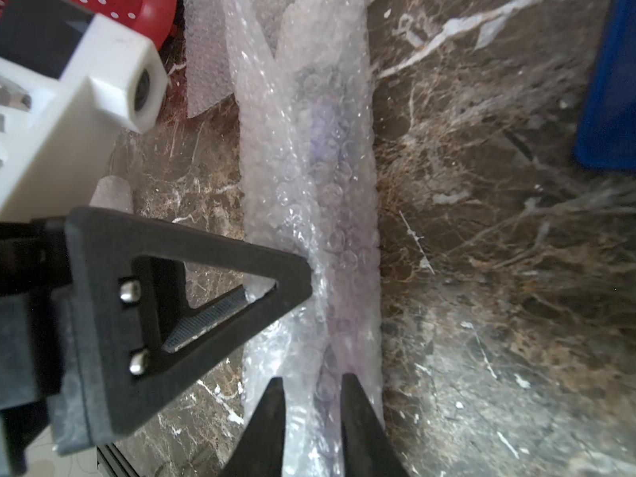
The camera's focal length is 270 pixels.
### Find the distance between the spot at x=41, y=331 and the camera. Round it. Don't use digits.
Six centimetres

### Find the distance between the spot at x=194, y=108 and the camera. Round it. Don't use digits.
Twenty-seven centimetres

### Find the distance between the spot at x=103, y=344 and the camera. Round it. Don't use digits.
Seven centimetres

